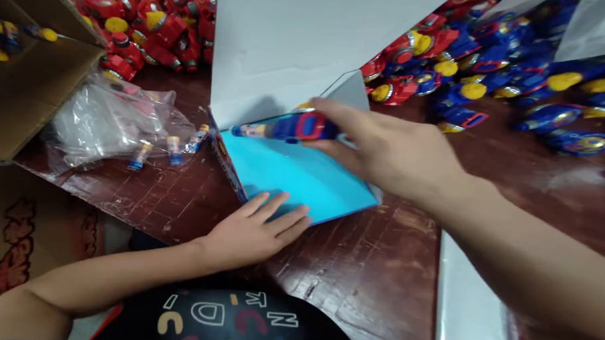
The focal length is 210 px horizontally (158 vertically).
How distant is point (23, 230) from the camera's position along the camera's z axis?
0.328m

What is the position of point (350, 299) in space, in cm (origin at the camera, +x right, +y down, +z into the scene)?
(7.2, 28.4, 39.9)

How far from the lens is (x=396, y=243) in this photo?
1.521 ft

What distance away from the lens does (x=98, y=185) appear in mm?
264

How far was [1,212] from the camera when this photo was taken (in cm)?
27.9

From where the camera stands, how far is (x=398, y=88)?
485 millimetres

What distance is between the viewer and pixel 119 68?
0.286 meters

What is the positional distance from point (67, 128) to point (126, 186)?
161 mm

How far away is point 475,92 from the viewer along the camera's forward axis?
21.58 inches

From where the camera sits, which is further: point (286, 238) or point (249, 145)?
point (249, 145)

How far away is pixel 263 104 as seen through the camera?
0.982 ft

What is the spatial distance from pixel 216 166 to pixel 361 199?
0.246 metres

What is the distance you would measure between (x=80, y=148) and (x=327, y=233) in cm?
46.3

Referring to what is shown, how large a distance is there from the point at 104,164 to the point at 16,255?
483 mm

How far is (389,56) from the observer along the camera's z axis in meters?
0.458

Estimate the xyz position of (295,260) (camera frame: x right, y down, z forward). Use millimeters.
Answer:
(-13, 204, 378)

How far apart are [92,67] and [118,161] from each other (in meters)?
0.219

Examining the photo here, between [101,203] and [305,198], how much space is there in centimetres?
34.3

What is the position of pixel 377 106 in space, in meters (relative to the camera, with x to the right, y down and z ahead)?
(0.139, -0.174, 0.532)
